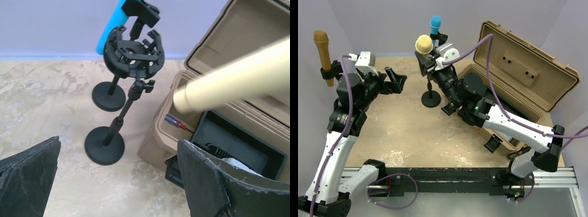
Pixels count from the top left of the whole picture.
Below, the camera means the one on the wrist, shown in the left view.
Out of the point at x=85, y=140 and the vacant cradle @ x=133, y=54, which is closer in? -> vacant cradle @ x=133, y=54
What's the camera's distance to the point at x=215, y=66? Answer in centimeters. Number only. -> 56.3
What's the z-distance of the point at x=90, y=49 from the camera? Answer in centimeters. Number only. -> 68.0
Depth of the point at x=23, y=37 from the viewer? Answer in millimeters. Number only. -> 547
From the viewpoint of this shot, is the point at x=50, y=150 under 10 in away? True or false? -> True.
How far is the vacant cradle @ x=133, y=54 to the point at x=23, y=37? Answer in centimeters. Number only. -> 43.8
